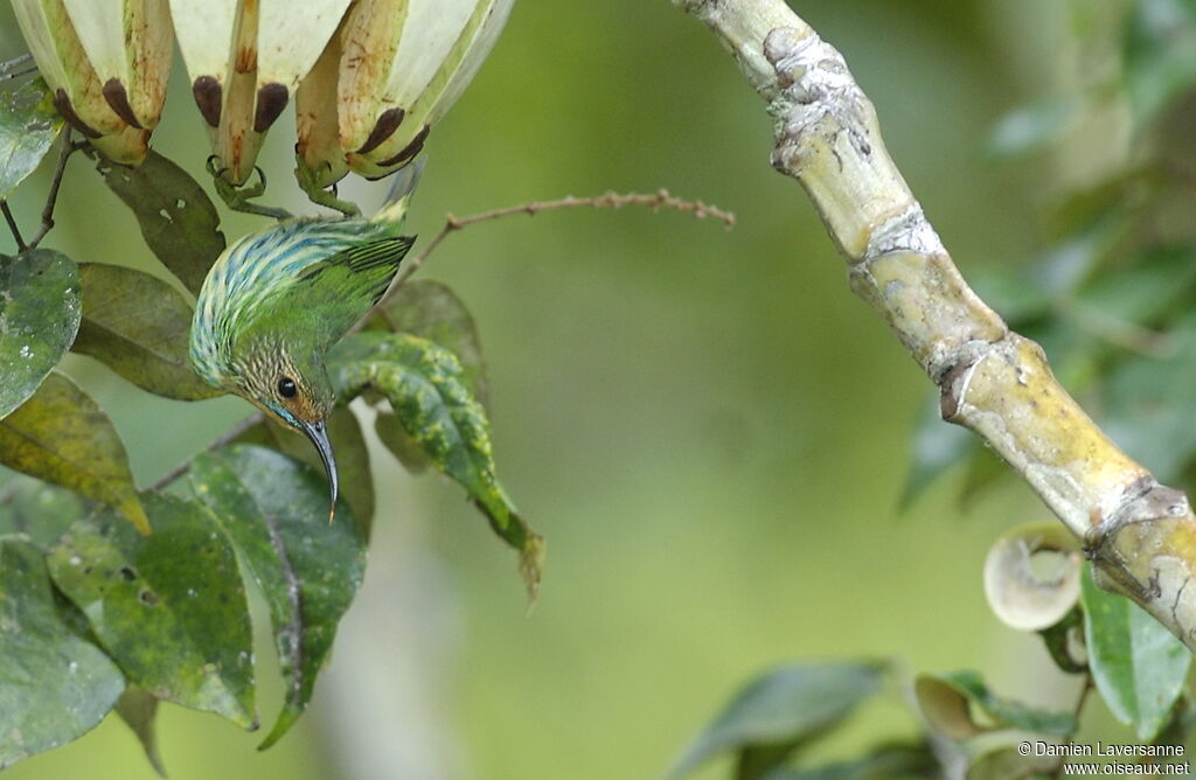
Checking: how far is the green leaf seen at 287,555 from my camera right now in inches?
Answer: 17.1
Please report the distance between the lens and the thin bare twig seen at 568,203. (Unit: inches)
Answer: 17.3
